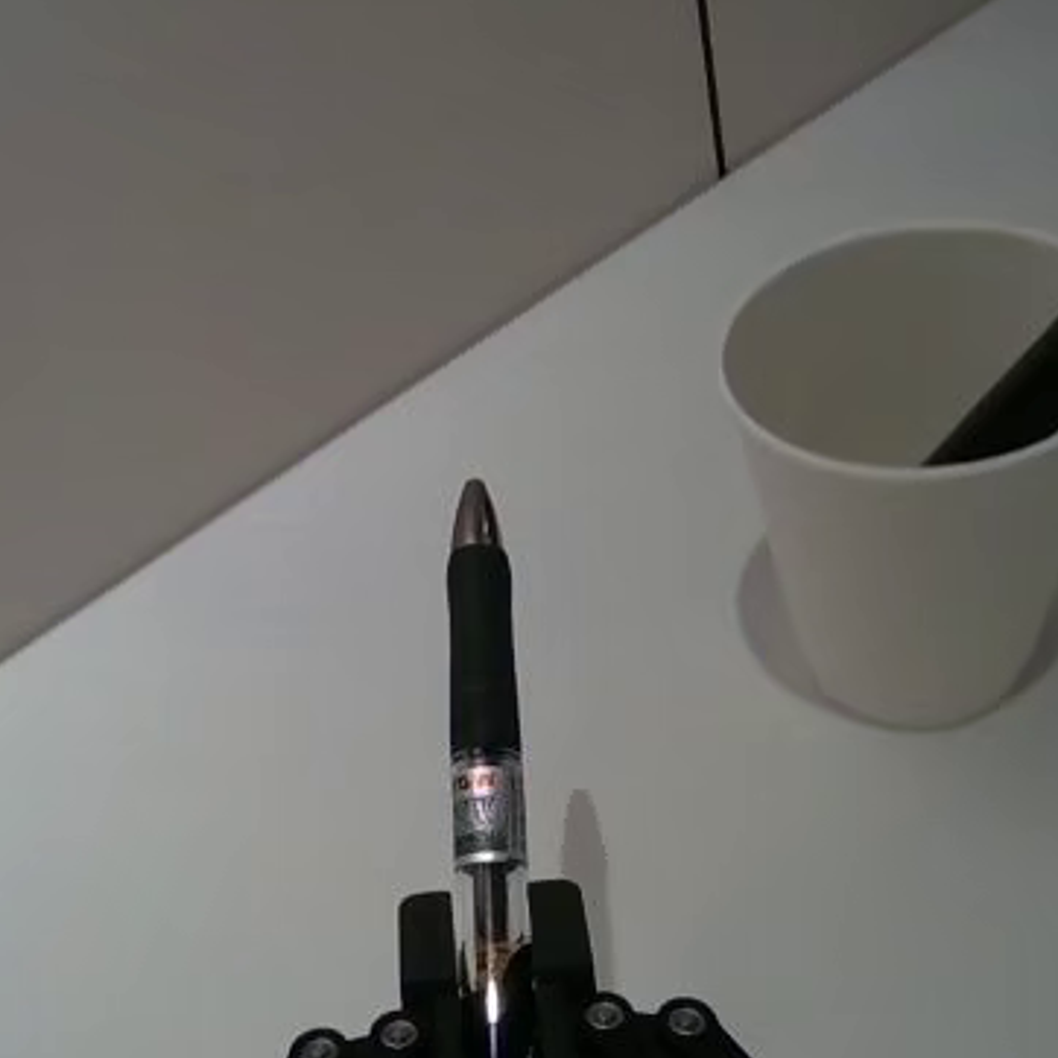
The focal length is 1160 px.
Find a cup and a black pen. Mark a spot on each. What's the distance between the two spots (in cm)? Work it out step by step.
Cup: at (916, 571), depth ≈ 25.0 cm
Black pen: at (486, 737), depth ≈ 18.1 cm
Difference in the image plane ≈ 9.9 cm
Depth difference = 25.0 - 18.1 = 6.9 cm
Total distance = √(difference in the image plane² + depth difference²) = √(9.9² + 6.9²) = 12.1 cm
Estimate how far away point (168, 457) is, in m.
0.442
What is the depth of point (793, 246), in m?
0.430
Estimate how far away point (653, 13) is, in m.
0.460
